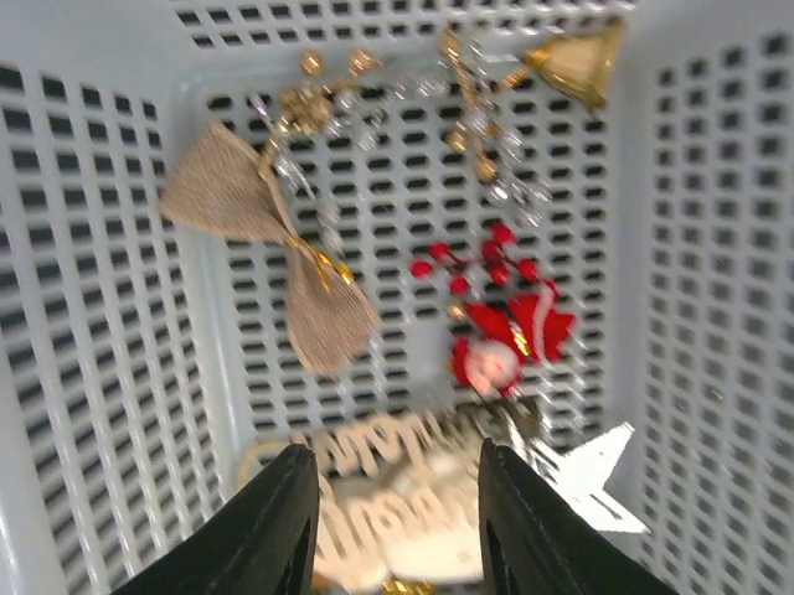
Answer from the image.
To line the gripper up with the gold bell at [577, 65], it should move 6.5 cm right and 7.3 cm up.
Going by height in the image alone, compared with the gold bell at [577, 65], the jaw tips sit lower.
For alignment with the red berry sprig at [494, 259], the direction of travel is right.
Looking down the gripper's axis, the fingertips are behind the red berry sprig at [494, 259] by 13.1 cm.
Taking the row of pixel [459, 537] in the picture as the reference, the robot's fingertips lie above it.
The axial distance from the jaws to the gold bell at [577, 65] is 13.3 cm.
